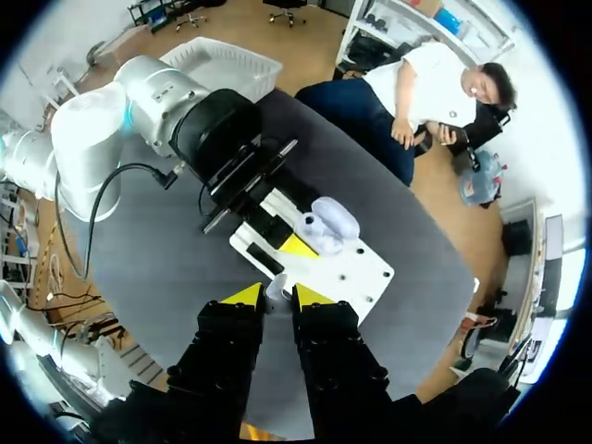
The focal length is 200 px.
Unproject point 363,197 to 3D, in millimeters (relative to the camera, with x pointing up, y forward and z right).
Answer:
(38, 382, 160)

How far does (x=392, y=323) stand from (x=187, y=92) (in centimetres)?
52.6

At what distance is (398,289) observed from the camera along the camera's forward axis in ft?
1.152

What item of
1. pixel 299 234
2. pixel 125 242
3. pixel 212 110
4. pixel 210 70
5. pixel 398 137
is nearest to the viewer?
pixel 212 110

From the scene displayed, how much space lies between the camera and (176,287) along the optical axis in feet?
1.020

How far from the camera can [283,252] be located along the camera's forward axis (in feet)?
1.107

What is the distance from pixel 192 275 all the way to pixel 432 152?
1.977 meters

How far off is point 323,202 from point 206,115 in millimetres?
111

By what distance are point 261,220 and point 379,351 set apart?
40.4 cm

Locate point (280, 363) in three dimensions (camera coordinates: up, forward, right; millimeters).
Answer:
(-288, 300, -9)

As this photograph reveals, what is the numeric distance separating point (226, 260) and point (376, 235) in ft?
0.966

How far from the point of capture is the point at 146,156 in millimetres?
350

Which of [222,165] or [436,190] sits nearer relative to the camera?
[222,165]

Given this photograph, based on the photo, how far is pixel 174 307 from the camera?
11.90 inches

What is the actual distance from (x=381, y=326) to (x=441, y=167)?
1.739 metres

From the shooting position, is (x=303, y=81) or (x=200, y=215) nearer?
(x=200, y=215)

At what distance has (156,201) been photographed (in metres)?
0.337

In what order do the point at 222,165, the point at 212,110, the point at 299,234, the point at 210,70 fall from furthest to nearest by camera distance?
the point at 210,70
the point at 299,234
the point at 222,165
the point at 212,110

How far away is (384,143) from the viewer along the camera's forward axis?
2.359 ft

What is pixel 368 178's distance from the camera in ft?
1.289

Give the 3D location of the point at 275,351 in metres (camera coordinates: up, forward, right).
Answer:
(-0.257, 0.305, -0.019)

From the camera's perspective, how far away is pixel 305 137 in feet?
1.302

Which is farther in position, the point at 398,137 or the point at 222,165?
the point at 398,137
